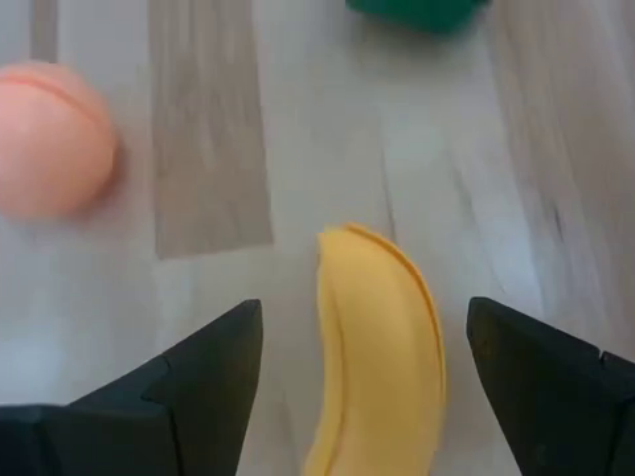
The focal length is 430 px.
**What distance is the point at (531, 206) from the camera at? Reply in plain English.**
The point at (531, 206) lies at roughly 14 cm from the camera.

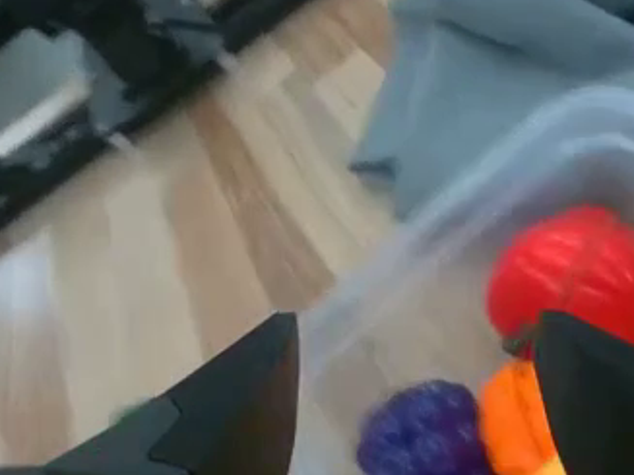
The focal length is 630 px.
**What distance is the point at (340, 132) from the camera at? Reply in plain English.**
The point at (340, 132) lies at roughly 39 cm from the camera.

